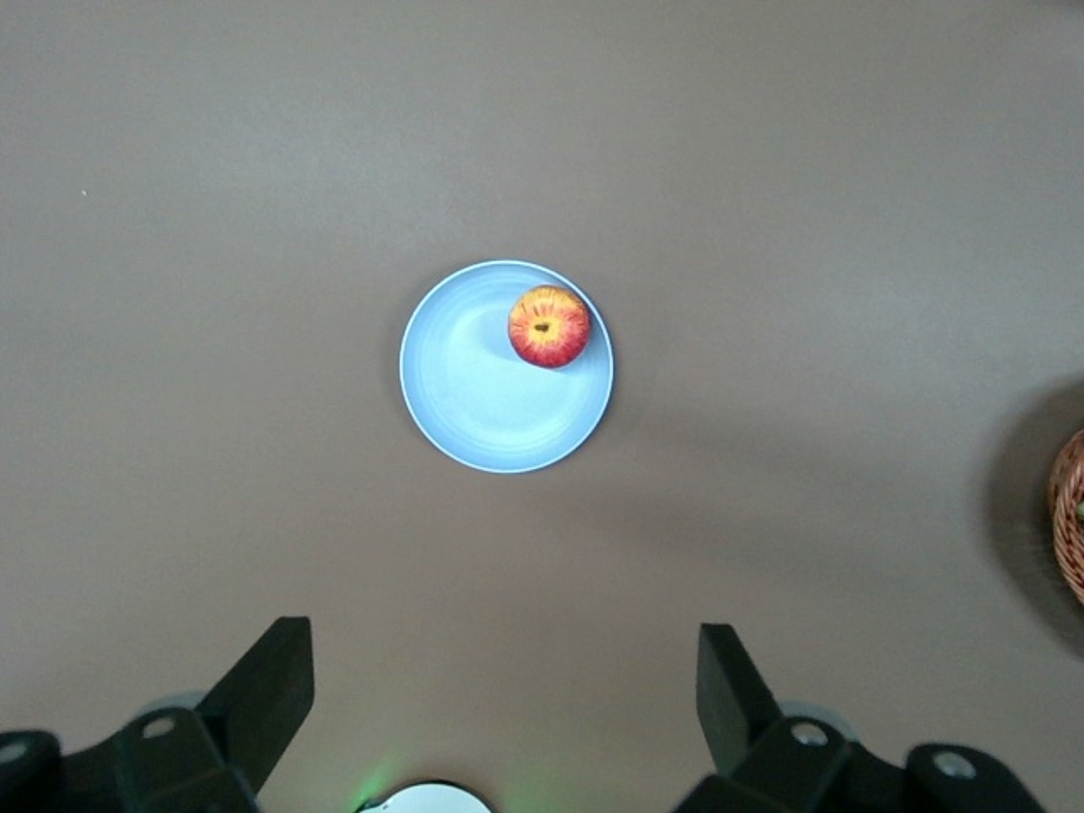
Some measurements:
If only a small saucer is free to put one down on, which would fit on it more easily, the apple or the round pale blue plate seen at (498, 414)? -> The apple.
If a list named the round pale blue plate seen at (498, 414) as the compact one and the apple as the bulky one, would the list contain an error? -> Yes.
